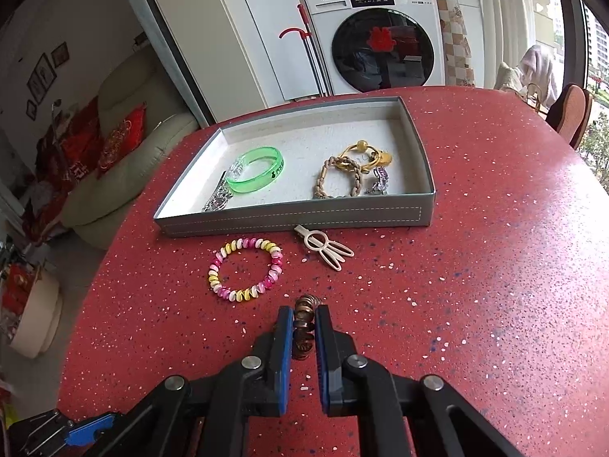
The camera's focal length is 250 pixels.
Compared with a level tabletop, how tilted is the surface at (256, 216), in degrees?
89
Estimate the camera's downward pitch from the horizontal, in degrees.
46
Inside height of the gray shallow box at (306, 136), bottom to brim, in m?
0.031
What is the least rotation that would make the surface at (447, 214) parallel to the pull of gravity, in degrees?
90
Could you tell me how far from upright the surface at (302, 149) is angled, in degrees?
89
